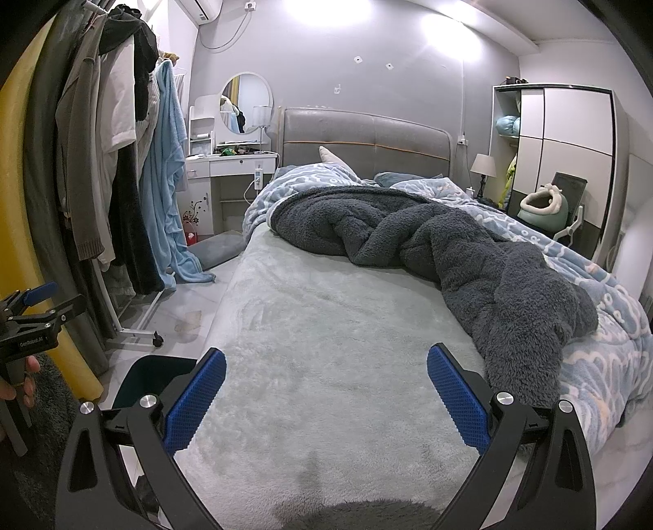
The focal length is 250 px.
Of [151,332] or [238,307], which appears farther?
[151,332]

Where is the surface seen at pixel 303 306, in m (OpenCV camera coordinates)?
(-0.039, 0.053, 0.421)

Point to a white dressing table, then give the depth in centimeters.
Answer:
(229, 161), 153.7 centimeters

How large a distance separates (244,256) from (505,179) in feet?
9.146

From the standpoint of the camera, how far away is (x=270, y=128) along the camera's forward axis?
1688 mm

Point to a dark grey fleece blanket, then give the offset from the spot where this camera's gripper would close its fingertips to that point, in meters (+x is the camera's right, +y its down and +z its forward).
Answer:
(429,245), offset (0.209, -0.097, 0.353)

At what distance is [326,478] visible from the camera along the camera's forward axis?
0.170 metres

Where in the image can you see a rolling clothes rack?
(135,330)

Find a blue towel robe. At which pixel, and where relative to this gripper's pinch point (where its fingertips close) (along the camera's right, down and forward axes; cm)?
(167, 184), offset (-78.1, -48.4, 86.6)

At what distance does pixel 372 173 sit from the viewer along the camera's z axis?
1.841 metres

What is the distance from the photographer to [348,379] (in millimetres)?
285

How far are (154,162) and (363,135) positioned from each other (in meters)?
1.495

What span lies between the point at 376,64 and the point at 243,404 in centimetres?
242.3

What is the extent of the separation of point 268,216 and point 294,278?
0.300 meters

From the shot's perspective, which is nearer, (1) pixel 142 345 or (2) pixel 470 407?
(2) pixel 470 407

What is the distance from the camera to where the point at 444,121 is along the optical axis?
72.42 inches

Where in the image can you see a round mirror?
(247, 104)

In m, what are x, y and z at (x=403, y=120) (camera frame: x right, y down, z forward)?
(0.672, -1.353, 1.813)

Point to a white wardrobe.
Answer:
[567, 139]

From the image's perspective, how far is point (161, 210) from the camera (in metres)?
1.018

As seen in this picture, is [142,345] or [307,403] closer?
[307,403]

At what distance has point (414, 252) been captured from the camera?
51.3 centimetres

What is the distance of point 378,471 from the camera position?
0.579 feet
